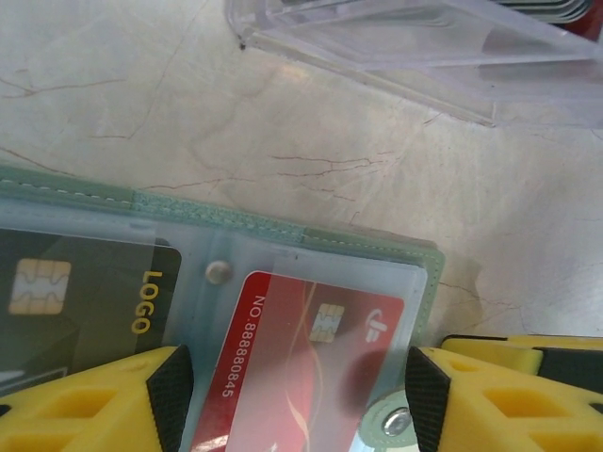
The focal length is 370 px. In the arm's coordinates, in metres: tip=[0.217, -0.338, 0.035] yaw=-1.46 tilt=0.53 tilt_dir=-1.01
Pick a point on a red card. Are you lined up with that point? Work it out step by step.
Red card: at (301, 358)
Going straight down, the gripper lands at: (274, 340)
Offset right in the image ≈ 0.009 m
Offset up in the image ≈ -0.008 m
Image right, in the arm's axes = (cos(yaw), sin(yaw)) = (cos(-1.46), sin(-1.46)) = (0.111, -0.994)
Image up, in the arm's axes = (-sin(yaw), cos(yaw)) = (0.994, 0.111)
Move = offset right * image right + offset up * image up = 0.009 * (0.111, -0.994) + (-0.008) * (0.994, 0.111) = (-0.007, -0.010) m
Goal = tip + move = (0.217, -0.338) + (-0.007, -0.010) = (0.210, -0.348) m
Distance to move = sqrt((-0.007)^2 + (-0.010)^2) = 0.012 m
Lined up (within 0.02 m)? 0.012 < 0.02, so yes
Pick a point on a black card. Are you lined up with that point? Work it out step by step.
Black card: at (85, 301)
Going straight down, the gripper lands at: (274, 340)
Offset right in the image ≈ -0.045 m
Offset up in the image ≈ 0.021 m
Image right, in the arm's axes = (cos(yaw), sin(yaw)) = (cos(-1.46), sin(-1.46)) = (0.111, -0.994)
Image up, in the arm's axes = (-sin(yaw), cos(yaw)) = (0.994, 0.111)
Move = offset right * image right + offset up * image up = -0.045 * (0.111, -0.994) + 0.021 * (0.994, 0.111) = (0.016, 0.047) m
Goal = tip + move = (0.217, -0.338) + (0.016, 0.047) = (0.233, -0.291) m
Distance to move = sqrt(0.016^2 + 0.047^2) = 0.050 m
Lined up (within 0.02 m)? 0.050 >= 0.02, so no
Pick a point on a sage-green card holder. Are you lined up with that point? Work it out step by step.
Sage-green card holder: at (377, 247)
Going straight down, the gripper lands at: (274, 340)
Offset right in the image ≈ 0.037 m
Offset up in the image ≈ 0.023 m
Image right, in the arm's axes = (cos(yaw), sin(yaw)) = (cos(-1.46), sin(-1.46)) = (0.111, -0.994)
Image up, in the arm's axes = (-sin(yaw), cos(yaw)) = (0.994, 0.111)
Move = offset right * image right + offset up * image up = 0.037 * (0.111, -0.994) + 0.023 * (0.994, 0.111) = (0.027, -0.034) m
Goal = tip + move = (0.217, -0.338) + (0.027, -0.034) = (0.244, -0.372) m
Distance to move = sqrt(0.027^2 + (-0.034)^2) = 0.043 m
Lined up (within 0.02 m)? 0.043 >= 0.02, so no
